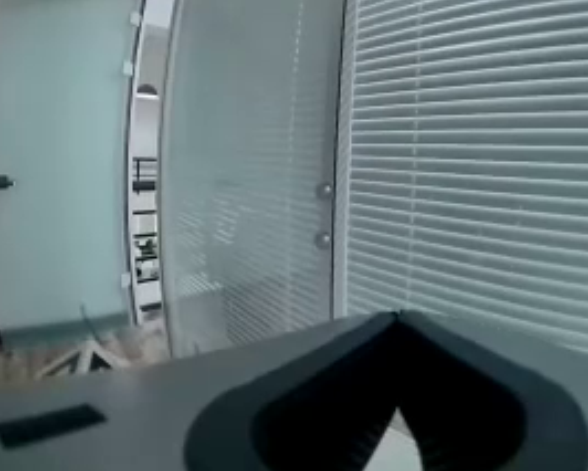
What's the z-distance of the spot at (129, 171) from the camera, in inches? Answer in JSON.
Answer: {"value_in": 89.1}
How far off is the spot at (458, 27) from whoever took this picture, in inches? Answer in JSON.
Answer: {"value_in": 15.6}
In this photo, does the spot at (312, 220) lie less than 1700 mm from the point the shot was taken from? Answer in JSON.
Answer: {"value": true}
